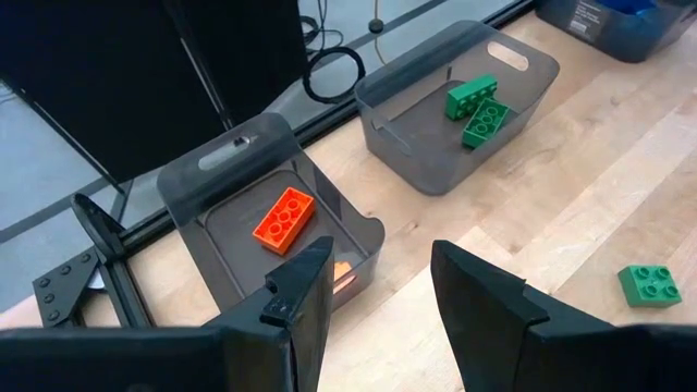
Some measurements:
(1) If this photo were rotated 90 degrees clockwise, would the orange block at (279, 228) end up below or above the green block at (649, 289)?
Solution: above
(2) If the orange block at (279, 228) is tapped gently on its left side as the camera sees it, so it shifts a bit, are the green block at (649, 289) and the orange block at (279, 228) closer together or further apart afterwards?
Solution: closer together
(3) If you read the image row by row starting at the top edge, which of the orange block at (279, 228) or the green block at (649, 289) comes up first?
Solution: the orange block
